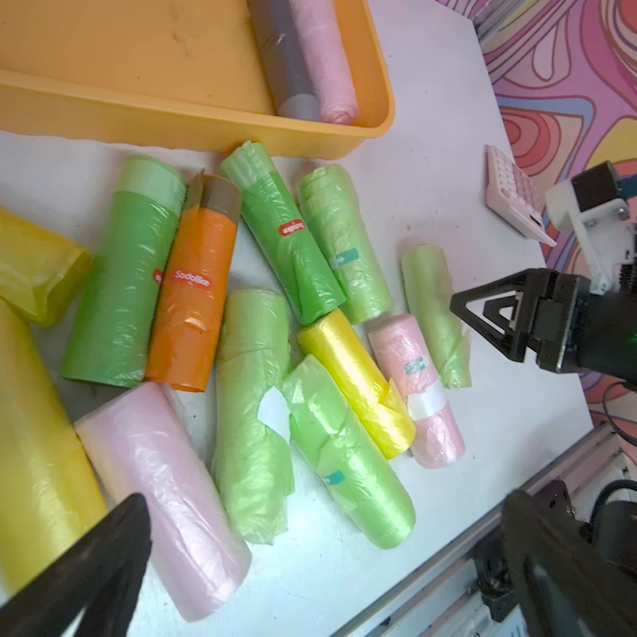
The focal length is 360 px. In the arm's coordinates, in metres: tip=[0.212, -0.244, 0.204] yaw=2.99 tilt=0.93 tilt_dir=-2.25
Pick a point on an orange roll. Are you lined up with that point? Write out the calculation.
Orange roll: pixel (194, 286)
Where the gripper would land if it went straight down: (185, 468)
Gap right in the image ≈ -0.004 m
Gap up in the image ≈ 0.108 m
Image right, in the arm's axes = (cos(yaw), sin(yaw)) = (cos(2.99), sin(2.99)) = (-0.989, 0.151)
Image up, in the arm's axes = (-sin(yaw), cos(yaw)) = (-0.151, -0.989)
Move = gap right * image right + gap up * image up = -0.004 * (-0.989, 0.151) + 0.108 * (-0.151, -0.989) = (-0.012, -0.107) m
New position = tip + move = (0.212, -0.244) + (-0.012, -0.107) = (0.200, -0.351) m
Length of the move = sqrt((-0.012)^2 + (-0.107)^2) = 0.108 m
Lined up (within 0.02 m)? 0.108 >= 0.02, so no
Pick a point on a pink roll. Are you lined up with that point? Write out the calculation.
Pink roll: pixel (134, 436)
Where the gripper would land if it went straight down: (185, 468)
Gap right in the image ≈ -0.029 m
Gap up in the image ≈ 0.017 m
Image right, in the arm's axes = (cos(yaw), sin(yaw)) = (cos(2.99), sin(2.99)) = (-0.989, 0.151)
Image up, in the arm's axes = (-sin(yaw), cos(yaw)) = (-0.151, -0.989)
Move = gap right * image right + gap up * image up = -0.029 * (-0.989, 0.151) + 0.017 * (-0.151, -0.989) = (0.026, -0.021) m
New position = tip + move = (0.212, -0.244) + (0.026, -0.021) = (0.238, -0.265) m
Length of the move = sqrt(0.026^2 + (-0.021)^2) = 0.033 m
Lined up (within 0.02 m)? 0.033 >= 0.02, so no
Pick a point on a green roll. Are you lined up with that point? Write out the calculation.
Green roll: pixel (336, 445)
Where the gripper would land if it went straight down: (185, 468)
Gap right in the image ≈ 0.108 m
Gap up in the image ≈ 0.009 m
Image right, in the arm's axes = (cos(yaw), sin(yaw)) = (cos(2.99), sin(2.99)) = (-0.989, 0.151)
Image up, in the arm's axes = (-sin(yaw), cos(yaw)) = (-0.151, -0.989)
Move = gap right * image right + gap up * image up = 0.108 * (-0.989, 0.151) + 0.009 * (-0.151, -0.989) = (-0.108, 0.007) m
New position = tip + move = (0.212, -0.244) + (-0.108, 0.007) = (0.104, -0.237) m
Length of the move = sqrt((-0.108)^2 + 0.007^2) = 0.108 m
Lined up (within 0.02 m)? 0.108 >= 0.02, so no
